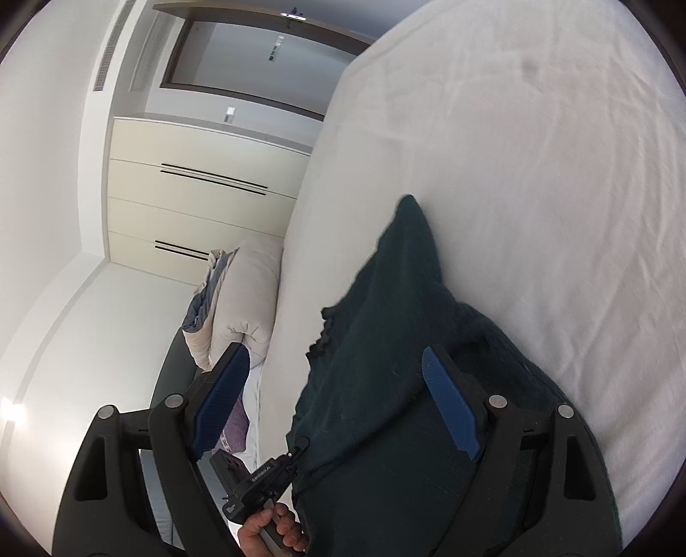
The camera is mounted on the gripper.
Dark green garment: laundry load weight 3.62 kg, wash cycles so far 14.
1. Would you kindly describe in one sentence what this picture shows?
A gripper with blue pads is held over a dark green garment lying on a pale bed sheet, with a hand holding another gripper device and a bedroom with cream cabinets in the background.
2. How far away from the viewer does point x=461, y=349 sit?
about 15.2 cm
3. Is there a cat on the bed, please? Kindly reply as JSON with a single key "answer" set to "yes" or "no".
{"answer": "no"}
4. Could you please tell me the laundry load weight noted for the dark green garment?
3.62 kg
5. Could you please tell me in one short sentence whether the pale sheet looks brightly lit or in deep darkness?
The pale sheet looks fairly brightly lit.
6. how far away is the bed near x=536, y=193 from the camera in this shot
about 12.0 cm
